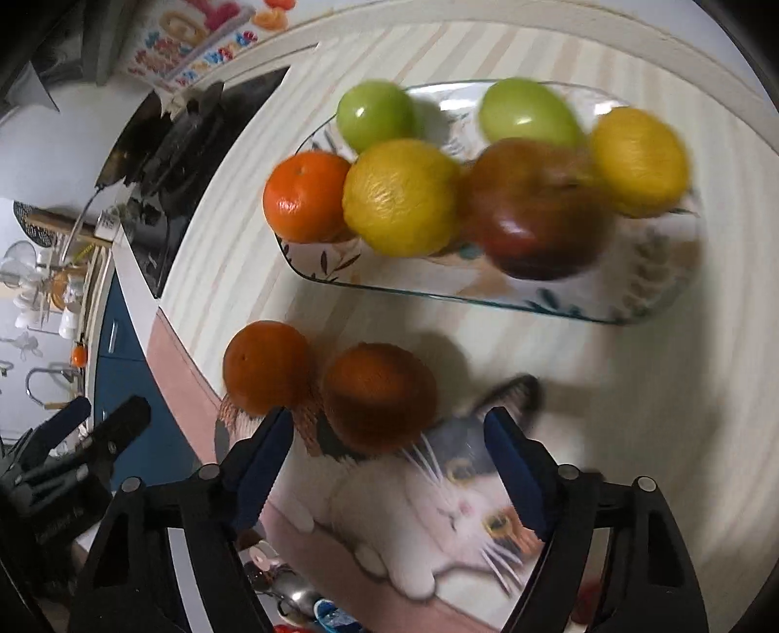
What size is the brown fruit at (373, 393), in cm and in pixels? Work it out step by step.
Actual size ~ 5.2 cm
Endpoints: (339, 357), (417, 438)
Apparent size = sqrt((417 - 339)**2 + (438 - 357)**2) = 112 px
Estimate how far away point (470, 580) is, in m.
0.132
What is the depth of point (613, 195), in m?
0.103
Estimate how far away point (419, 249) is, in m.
0.134
